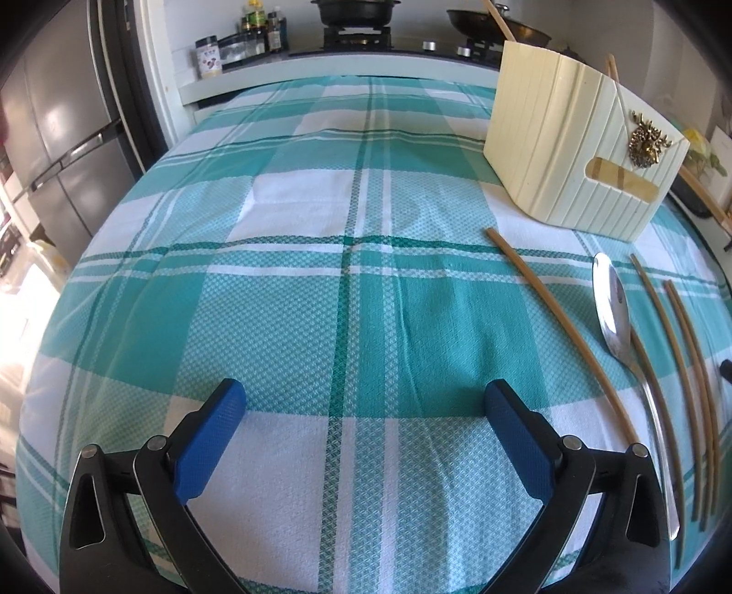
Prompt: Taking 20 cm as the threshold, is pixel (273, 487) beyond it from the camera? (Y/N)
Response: N

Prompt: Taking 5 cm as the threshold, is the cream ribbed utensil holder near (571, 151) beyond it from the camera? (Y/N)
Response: Y

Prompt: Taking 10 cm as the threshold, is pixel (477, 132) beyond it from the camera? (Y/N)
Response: Y

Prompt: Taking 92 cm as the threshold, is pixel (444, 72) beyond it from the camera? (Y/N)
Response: N

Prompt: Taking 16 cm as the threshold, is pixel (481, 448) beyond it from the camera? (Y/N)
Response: N

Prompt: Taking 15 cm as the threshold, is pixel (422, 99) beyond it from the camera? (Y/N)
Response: Y

